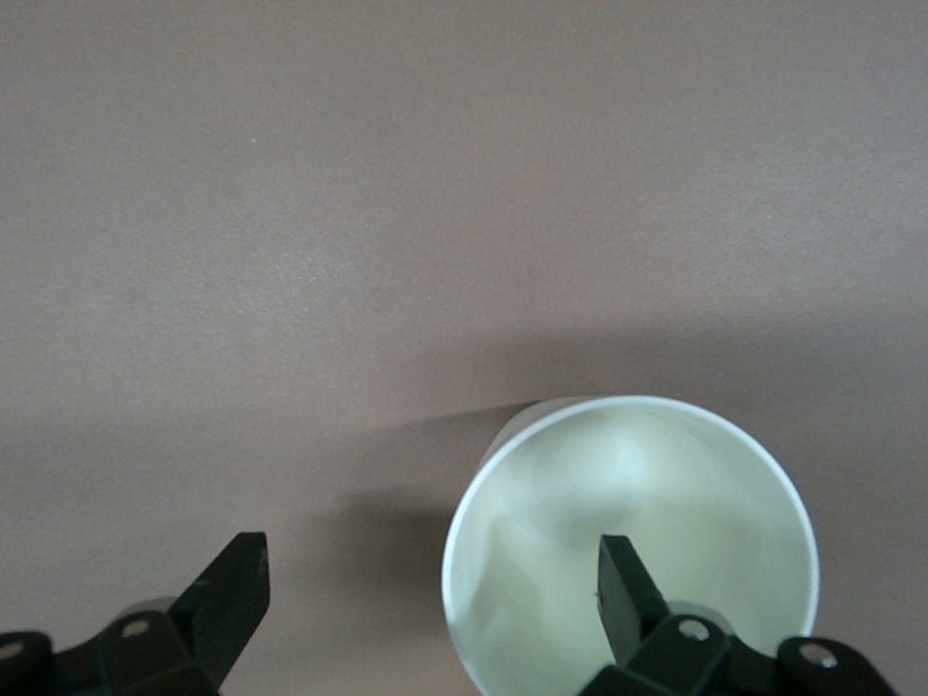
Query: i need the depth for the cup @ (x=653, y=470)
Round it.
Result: 19 centimetres
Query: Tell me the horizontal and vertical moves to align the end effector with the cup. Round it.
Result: Right 7 centimetres, up 2 centimetres
